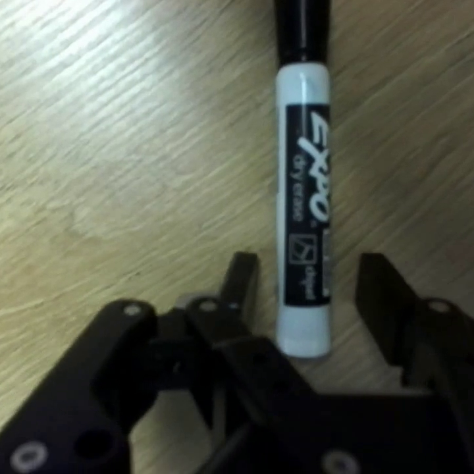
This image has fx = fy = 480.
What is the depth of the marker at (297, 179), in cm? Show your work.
Real size ≈ 1.6 cm
Opposite edges: (279, 179), (330, 179)
Size in pixels = 330 − 279 = 51 px
Distance = focal length × real size ÷ size in pixels = 480 × 1.6 ÷ 51 = 15.1 cm
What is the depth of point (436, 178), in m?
0.168
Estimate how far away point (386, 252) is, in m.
0.171
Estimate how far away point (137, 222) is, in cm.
16.4
